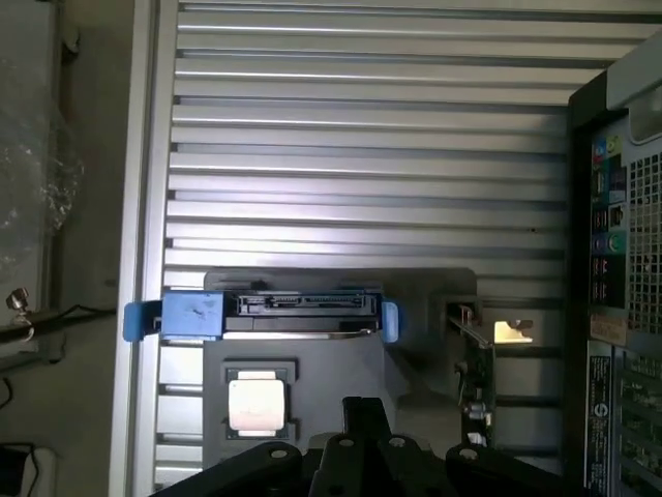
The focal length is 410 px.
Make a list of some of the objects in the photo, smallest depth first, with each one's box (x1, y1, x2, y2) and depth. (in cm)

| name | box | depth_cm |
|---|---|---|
| computer tower | [563, 33, 662, 496] | 29.6 |
| clear plastic bag | [0, 59, 84, 282] | 106.5 |

